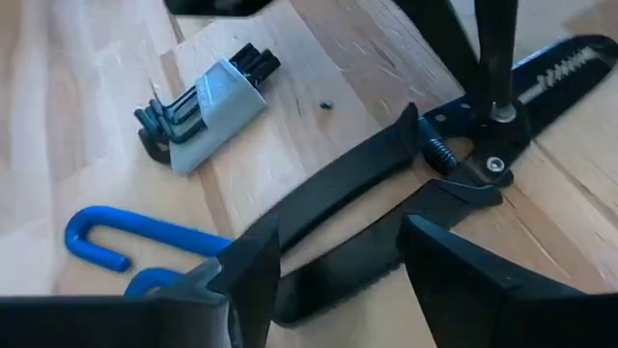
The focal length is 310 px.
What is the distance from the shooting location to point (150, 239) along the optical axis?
0.15 meters

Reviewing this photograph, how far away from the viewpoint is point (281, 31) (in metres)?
0.17

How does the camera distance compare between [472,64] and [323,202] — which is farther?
[323,202]

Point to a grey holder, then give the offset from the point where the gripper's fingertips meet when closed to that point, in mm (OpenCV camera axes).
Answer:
[203, 97], offset (-66, -57, 45)

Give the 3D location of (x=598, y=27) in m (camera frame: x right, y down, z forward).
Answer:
(0.116, -0.060, 0.127)

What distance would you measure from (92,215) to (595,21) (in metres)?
0.25

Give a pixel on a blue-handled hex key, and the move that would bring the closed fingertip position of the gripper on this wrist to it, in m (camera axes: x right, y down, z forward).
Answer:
(145, 224), offset (-0.092, 0.006, 0.041)

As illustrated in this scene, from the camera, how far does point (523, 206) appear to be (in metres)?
0.11

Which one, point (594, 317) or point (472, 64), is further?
point (472, 64)

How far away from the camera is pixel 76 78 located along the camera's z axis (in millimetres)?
212

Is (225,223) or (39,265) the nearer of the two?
(225,223)

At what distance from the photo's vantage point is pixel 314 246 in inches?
5.03

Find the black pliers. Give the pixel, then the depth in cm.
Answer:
(362, 240), 12.1 cm

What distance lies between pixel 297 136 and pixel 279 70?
4.2 centimetres

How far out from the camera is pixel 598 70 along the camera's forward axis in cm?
12.0

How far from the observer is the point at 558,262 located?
10.3cm

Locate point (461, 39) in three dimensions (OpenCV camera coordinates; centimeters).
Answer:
(4.5, -4.1, 9.5)

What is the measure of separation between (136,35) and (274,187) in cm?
15.9

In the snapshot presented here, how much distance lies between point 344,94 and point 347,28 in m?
0.04

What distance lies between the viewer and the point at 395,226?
12.0cm
